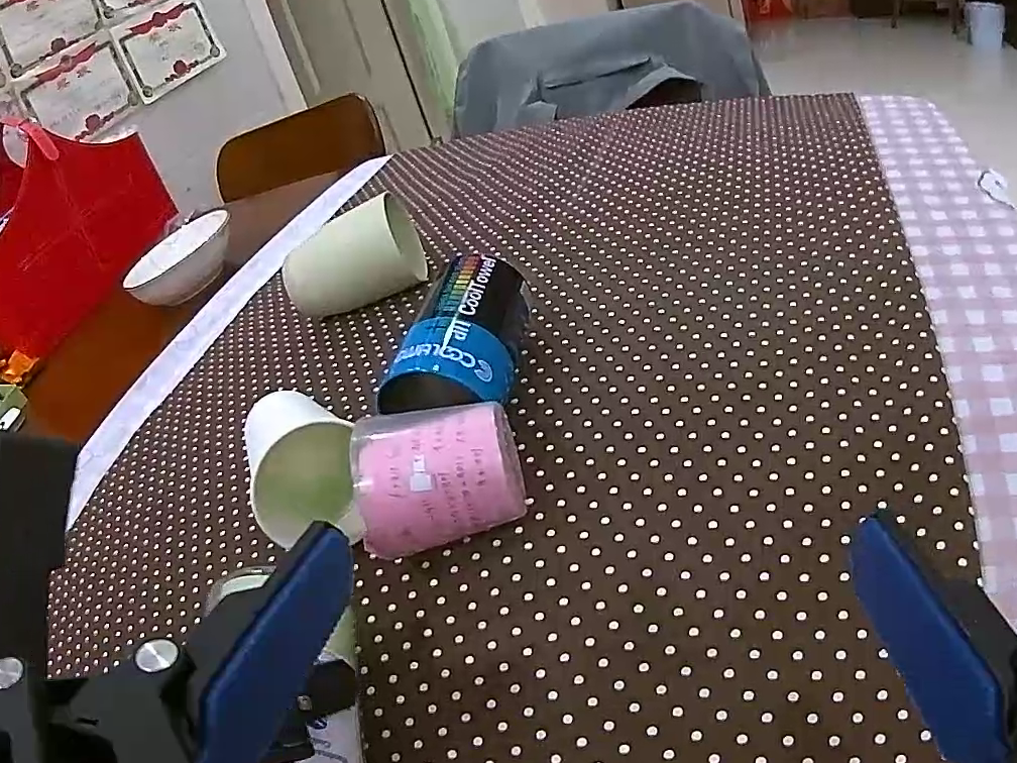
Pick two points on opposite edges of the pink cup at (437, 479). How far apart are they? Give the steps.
True span ~ 5.9 cm
Opposite edges: (426, 411), (448, 543)
Span in pixels = sqrt((448 - 426)**2 + (543 - 411)**2) = 134 px
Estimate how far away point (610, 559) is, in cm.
25.6
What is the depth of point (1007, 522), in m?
0.21
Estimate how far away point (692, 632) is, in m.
0.22
